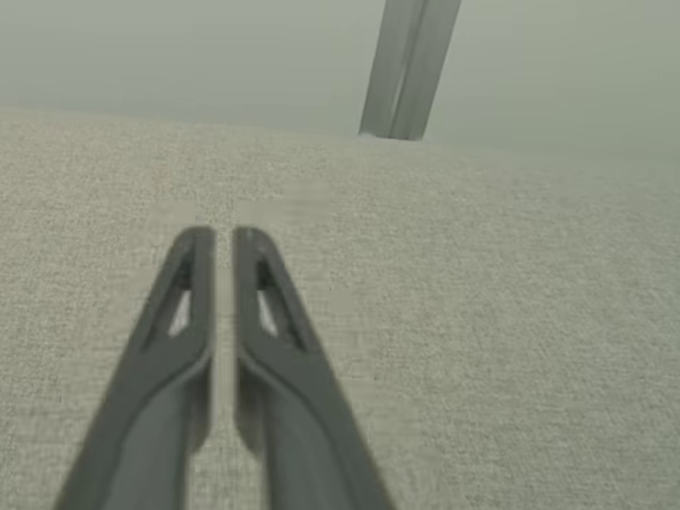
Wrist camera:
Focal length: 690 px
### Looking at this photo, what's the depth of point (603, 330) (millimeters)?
333

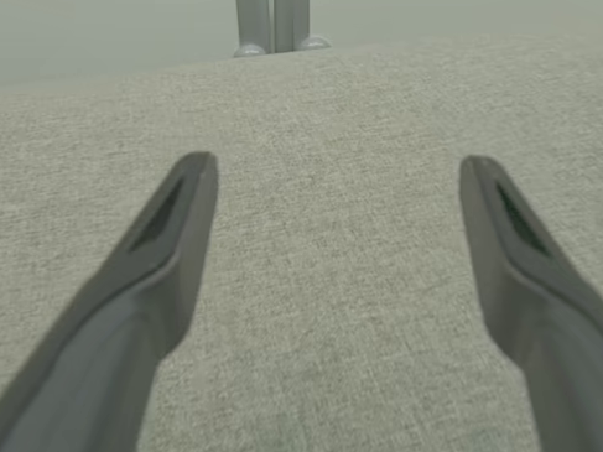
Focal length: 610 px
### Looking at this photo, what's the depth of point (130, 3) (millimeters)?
567

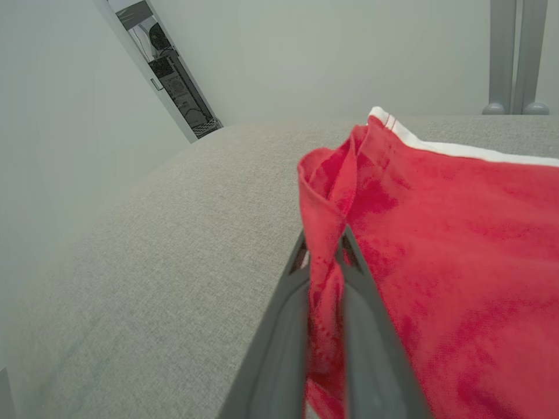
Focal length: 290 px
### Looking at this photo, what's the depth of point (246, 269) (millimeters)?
253

